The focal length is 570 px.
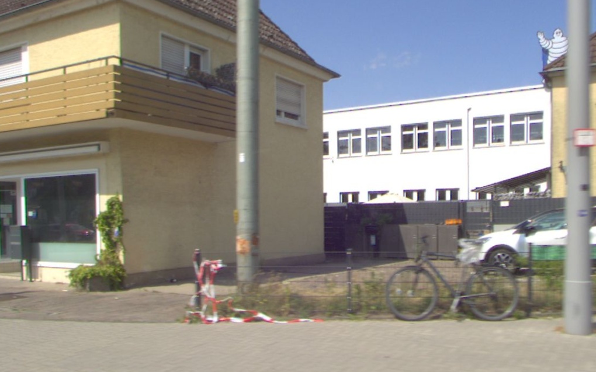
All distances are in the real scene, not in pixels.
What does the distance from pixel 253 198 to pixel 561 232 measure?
7.96 metres

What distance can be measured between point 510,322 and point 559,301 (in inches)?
52.2

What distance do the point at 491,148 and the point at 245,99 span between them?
37.4 m

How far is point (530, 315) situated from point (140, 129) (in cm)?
937

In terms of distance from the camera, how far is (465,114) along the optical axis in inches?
1741

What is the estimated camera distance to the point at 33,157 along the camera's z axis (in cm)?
1427

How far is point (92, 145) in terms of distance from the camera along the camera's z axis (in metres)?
13.2

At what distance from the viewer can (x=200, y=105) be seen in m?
13.6

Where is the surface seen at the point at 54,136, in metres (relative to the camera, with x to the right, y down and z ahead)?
(-5.87, -1.13, 14.28)

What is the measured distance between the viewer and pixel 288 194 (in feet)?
60.6

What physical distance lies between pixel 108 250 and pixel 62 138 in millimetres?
3034

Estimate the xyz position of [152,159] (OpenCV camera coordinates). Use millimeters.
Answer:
(-3393, -577, 13663)

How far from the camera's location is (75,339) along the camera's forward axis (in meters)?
7.23

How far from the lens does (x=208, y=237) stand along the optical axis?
15.2m

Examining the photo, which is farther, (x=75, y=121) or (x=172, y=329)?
(x=75, y=121)

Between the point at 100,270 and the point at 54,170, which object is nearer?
the point at 100,270

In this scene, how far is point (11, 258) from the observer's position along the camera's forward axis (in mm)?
15816

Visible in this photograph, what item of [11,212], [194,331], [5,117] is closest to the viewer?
[194,331]

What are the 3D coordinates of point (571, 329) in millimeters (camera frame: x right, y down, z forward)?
(3249, 1641, 6579)

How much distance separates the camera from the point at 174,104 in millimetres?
12902

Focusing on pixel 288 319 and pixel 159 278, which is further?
pixel 159 278

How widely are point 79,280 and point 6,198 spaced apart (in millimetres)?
6190

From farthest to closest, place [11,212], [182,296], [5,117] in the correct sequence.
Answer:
1. [11,212]
2. [5,117]
3. [182,296]
